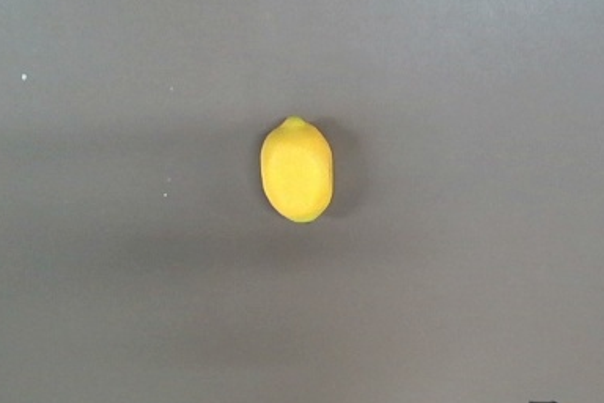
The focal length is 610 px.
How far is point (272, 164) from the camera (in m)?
0.50
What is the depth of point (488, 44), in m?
0.53
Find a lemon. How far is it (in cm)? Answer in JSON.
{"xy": [296, 155], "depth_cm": 49.7}
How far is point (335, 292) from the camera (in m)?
0.58
